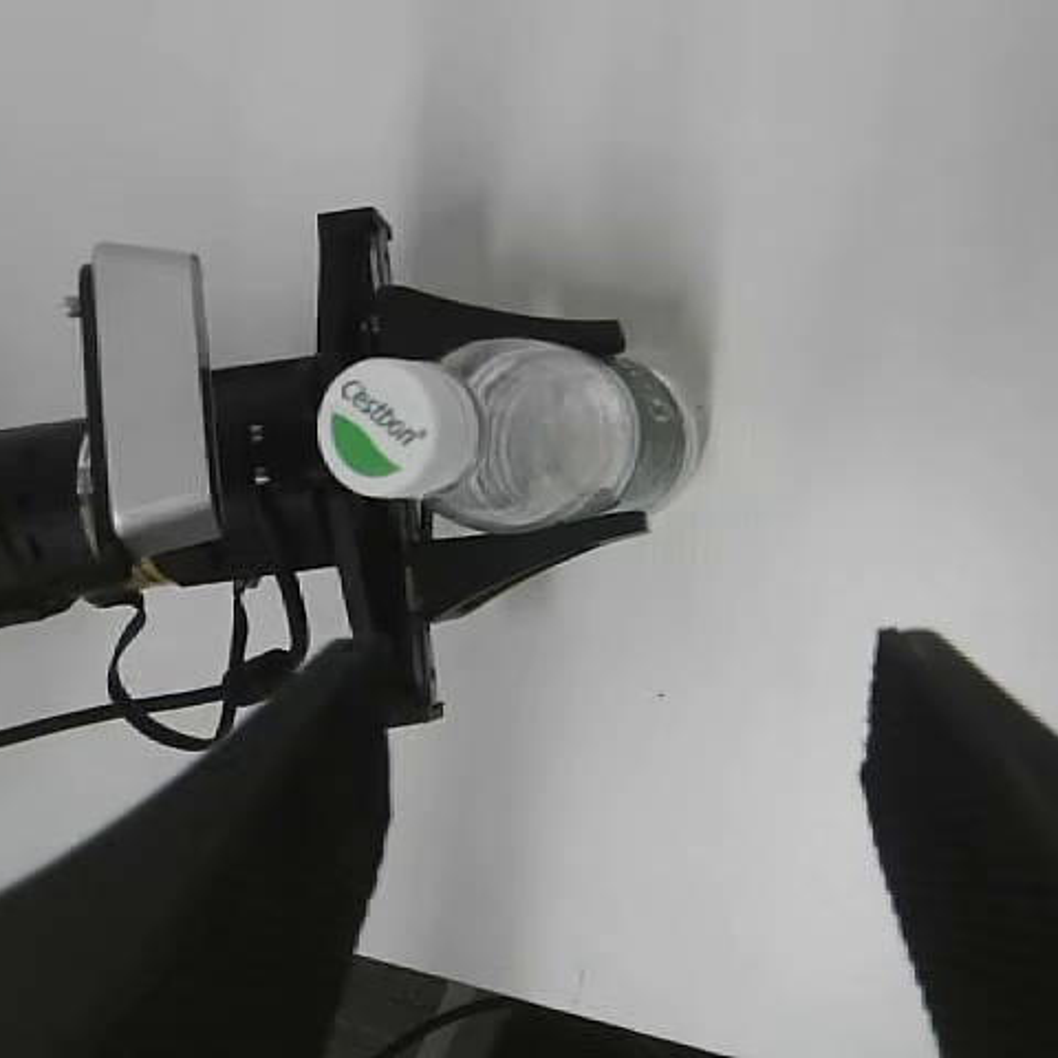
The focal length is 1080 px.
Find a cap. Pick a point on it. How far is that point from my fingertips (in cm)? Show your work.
Where the fingertips would meet: pixel (629, 715), depth ≈ 12.1 cm
Cap: pixel (397, 419), depth ≈ 24.3 cm
Ahead = object depth - fingertip depth = 24.3 - 12.1 = 12.2 cm
Right of the fingertips ≈ -5.3 cm
Down from the fingertips ≈ -4.1 cm
Total distance = √(ahead² + right² + down²) = √(12.2² + (-5.3)² + (-4.1)²) = 13.9 cm
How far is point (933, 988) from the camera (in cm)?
10.2
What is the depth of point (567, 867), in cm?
43.4
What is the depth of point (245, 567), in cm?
31.5
